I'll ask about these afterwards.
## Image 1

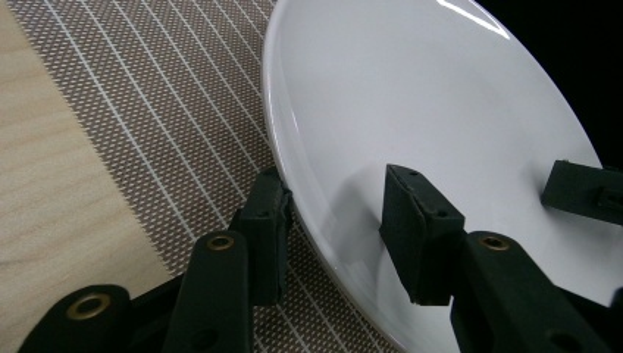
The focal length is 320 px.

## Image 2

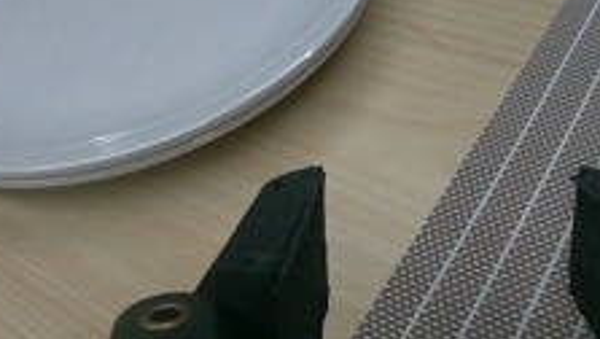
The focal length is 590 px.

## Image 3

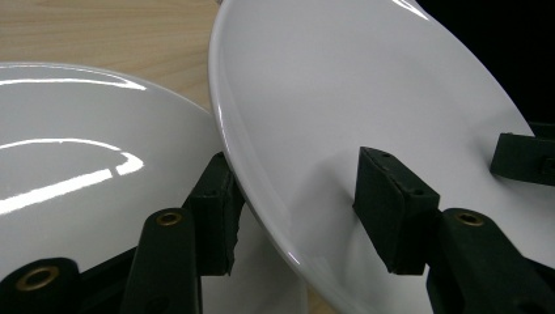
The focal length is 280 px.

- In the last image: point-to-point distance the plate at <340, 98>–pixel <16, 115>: 150 mm
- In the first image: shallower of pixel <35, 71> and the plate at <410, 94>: Pixel <35, 71>
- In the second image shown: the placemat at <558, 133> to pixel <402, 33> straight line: 77 mm
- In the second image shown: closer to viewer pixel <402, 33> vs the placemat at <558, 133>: The placemat at <558, 133>
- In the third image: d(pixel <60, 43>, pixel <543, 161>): 280 mm
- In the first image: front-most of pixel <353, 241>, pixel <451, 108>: Pixel <353, 241>
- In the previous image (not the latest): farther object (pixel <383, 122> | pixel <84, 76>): Pixel <84, 76>
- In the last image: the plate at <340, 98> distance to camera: 128 mm
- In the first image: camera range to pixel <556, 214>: 167 mm
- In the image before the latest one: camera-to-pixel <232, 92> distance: 188 mm
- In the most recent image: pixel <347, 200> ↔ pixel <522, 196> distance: 135 mm
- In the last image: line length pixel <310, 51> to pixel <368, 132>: 45 mm
